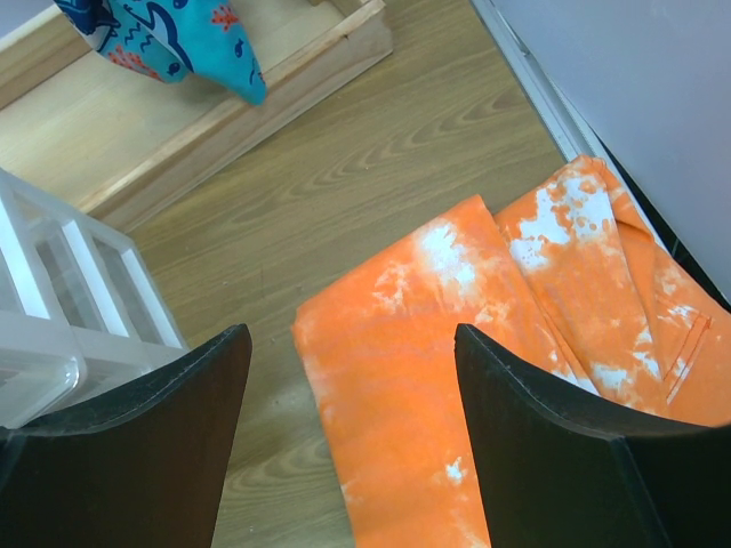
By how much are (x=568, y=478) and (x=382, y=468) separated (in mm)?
264

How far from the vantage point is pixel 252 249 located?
0.39 metres

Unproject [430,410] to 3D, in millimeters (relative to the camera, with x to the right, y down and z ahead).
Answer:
(42, 92, 309)

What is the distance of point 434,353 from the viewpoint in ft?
1.03

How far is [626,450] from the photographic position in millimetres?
49

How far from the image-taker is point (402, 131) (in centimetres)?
40.3

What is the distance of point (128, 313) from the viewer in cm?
34.1

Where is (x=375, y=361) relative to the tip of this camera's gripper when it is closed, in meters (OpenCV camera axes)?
(0.011, 0.040, 0.167)

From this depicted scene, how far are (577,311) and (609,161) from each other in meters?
0.20

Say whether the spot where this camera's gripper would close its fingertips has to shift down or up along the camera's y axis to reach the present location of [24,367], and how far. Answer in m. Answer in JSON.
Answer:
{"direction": "down", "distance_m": 0.024}

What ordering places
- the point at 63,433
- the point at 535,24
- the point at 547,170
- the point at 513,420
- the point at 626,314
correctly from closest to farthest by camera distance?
the point at 63,433 → the point at 513,420 → the point at 626,314 → the point at 547,170 → the point at 535,24

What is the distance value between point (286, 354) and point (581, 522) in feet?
1.03

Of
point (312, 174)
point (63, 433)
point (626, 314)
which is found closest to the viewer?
point (63, 433)

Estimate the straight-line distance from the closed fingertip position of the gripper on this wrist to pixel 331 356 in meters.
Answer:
0.17

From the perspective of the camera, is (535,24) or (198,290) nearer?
(198,290)

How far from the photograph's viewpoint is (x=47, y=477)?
2.22 inches

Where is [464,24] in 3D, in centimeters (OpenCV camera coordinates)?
(9.2, -24.1, 42.6)

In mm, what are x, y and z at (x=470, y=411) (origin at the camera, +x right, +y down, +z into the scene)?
(28, 38, 126)

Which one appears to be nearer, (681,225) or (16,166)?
(681,225)

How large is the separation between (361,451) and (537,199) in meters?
0.23

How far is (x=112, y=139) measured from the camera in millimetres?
446

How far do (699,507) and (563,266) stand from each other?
11.17 inches

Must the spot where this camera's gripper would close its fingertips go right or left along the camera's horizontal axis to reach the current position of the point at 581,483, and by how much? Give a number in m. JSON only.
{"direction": "right", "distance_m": 0.035}

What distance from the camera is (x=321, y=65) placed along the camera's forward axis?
38.9 centimetres

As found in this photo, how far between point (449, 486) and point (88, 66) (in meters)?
0.54

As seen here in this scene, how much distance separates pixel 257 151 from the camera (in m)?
0.42
